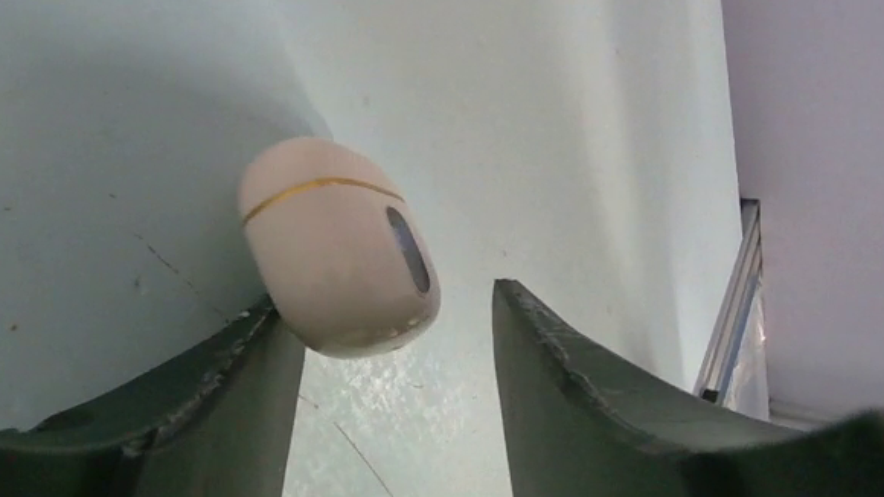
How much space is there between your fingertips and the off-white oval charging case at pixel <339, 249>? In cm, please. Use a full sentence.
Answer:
Measured at the fingertips, my distance to the off-white oval charging case at pixel <339, 249> is 3.6 cm.
